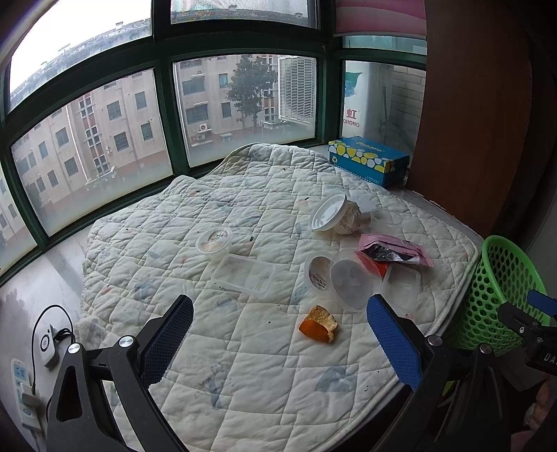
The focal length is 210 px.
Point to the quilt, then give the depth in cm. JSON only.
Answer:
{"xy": [243, 382], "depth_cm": 21.4}

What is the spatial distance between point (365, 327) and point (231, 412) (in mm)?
208

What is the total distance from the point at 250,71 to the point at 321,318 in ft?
2.506

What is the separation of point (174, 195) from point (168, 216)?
0.312 ft

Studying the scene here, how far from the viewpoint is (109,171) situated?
19.94 inches

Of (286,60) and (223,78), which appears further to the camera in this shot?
(286,60)

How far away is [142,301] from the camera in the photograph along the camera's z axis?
300 millimetres

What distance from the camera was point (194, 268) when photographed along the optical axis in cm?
35.8

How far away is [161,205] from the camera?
527mm

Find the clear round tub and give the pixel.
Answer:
[351, 283]

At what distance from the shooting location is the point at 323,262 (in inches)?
12.33

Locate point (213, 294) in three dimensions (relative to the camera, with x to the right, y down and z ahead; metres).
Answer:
(-0.100, 0.091, 0.316)

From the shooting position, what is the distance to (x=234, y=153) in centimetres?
66.3

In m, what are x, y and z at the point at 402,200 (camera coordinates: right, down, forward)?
(0.337, -0.098, 0.504)

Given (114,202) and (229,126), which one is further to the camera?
(229,126)

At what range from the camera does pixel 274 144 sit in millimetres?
738

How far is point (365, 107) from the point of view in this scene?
2.892 ft

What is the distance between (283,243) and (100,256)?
43.1 centimetres

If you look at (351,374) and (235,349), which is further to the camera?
(235,349)
